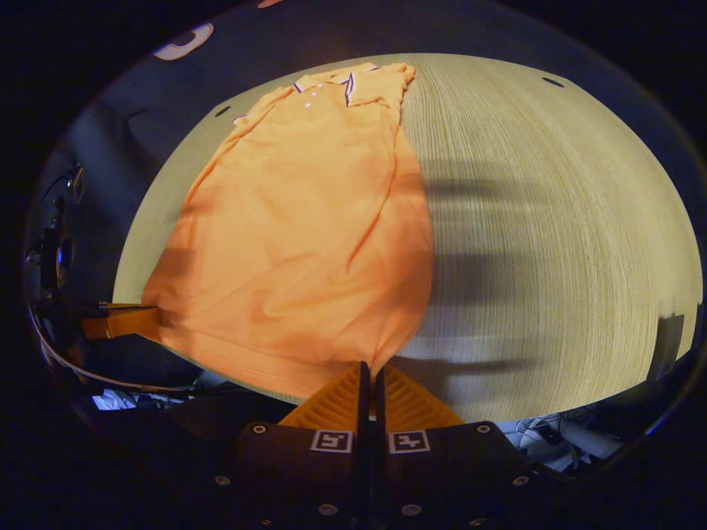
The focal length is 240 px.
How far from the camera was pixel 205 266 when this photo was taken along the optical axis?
0.219m

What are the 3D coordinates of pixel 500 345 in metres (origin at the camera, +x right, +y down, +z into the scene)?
(0.095, 0.059, 0.124)

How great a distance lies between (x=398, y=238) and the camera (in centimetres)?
16.4

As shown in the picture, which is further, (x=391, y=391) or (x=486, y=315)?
(x=486, y=315)

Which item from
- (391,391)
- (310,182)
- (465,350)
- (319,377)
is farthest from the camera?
(310,182)

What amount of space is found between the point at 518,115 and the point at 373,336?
31.8cm

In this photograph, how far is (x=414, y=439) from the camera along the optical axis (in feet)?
0.190

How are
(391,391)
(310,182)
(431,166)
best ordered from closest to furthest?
(391,391) → (431,166) → (310,182)

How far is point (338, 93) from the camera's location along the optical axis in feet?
0.894

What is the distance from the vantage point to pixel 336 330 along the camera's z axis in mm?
156

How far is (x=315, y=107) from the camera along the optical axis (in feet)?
0.880

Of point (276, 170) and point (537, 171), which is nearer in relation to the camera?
point (537, 171)

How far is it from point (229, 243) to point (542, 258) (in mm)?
275

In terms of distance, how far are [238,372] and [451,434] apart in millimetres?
185

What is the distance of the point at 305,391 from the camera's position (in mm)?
155

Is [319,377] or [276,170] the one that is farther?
[276,170]

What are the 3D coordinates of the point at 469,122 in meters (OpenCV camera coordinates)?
(0.121, -0.177, 0.189)

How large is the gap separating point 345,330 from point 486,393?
10.9 cm

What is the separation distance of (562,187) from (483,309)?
0.494 feet

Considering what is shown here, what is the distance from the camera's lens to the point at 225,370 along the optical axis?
17.9cm

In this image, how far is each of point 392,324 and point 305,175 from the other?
0.173m

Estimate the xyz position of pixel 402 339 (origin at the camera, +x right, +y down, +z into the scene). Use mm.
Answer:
(31, 55, 143)

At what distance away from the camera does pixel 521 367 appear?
0.374 ft
